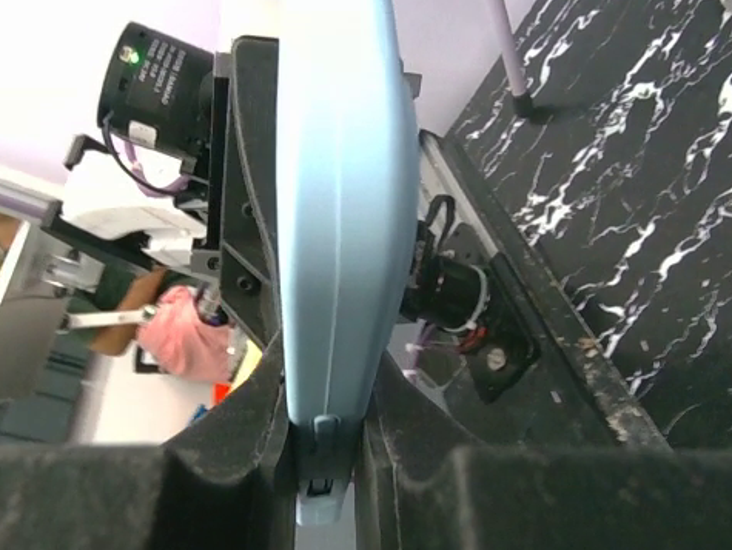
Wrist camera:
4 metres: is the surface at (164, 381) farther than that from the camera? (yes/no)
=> No
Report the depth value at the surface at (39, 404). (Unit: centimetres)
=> 239.4 centimetres
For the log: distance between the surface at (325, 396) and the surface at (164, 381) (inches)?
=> 117.1 inches
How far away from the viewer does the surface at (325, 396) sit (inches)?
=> 3.5 inches
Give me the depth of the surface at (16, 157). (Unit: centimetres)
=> 72.8 centimetres
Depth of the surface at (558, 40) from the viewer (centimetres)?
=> 60.0 centimetres
